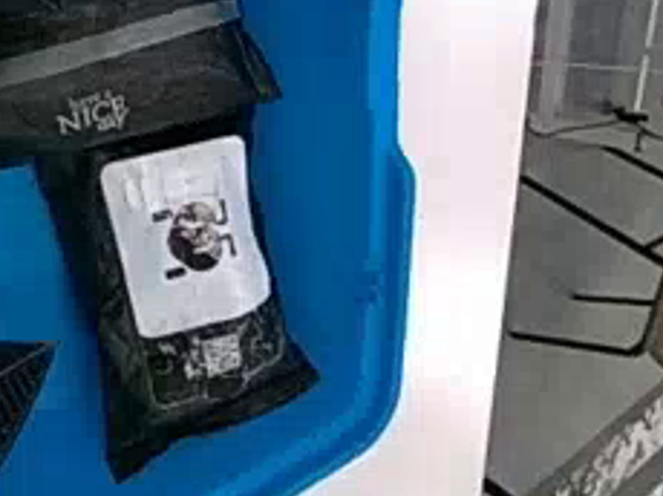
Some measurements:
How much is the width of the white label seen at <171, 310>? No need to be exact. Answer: 2 inches
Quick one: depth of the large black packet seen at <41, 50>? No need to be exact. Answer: 7 inches
